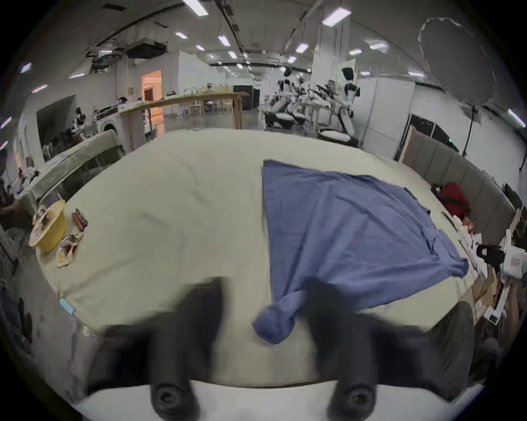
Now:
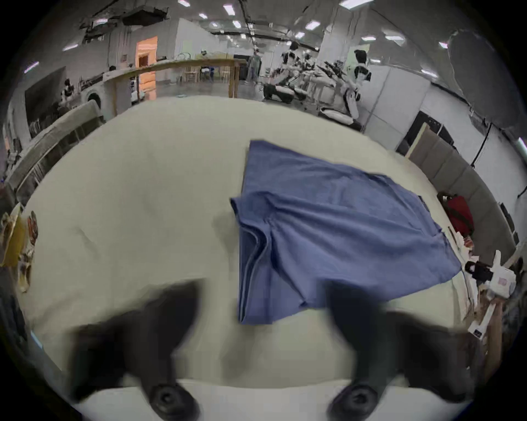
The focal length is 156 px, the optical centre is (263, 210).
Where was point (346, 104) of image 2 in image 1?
[341, 122]
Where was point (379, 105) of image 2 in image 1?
[372, 117]
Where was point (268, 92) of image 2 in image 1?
[270, 120]
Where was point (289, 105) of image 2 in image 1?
[290, 130]
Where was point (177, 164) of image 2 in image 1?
[218, 176]
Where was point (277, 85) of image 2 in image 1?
[277, 113]
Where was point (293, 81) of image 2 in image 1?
[291, 107]
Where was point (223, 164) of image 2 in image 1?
[251, 176]
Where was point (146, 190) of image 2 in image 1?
[200, 191]
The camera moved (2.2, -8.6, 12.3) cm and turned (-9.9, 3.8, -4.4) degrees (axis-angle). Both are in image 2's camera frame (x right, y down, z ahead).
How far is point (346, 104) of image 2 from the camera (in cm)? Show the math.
In image 1: (341, 122)
Lens distortion: too large to triangulate
Estimated depth ≈ 184.5 cm
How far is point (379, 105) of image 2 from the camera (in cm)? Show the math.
In image 1: (372, 117)
Lens distortion: too large to triangulate
Estimated depth ≈ 202.3 cm
